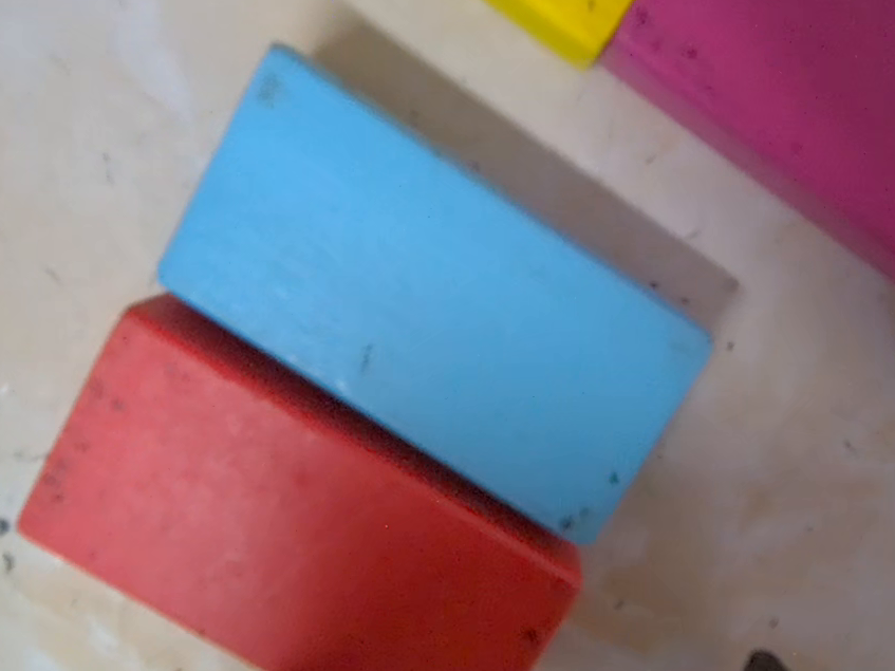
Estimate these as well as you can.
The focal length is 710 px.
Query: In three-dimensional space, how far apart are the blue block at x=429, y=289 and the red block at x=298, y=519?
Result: 1.1 inches.
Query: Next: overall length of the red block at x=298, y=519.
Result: 2.3 inches.
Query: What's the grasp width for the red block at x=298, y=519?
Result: 1.2 inches.
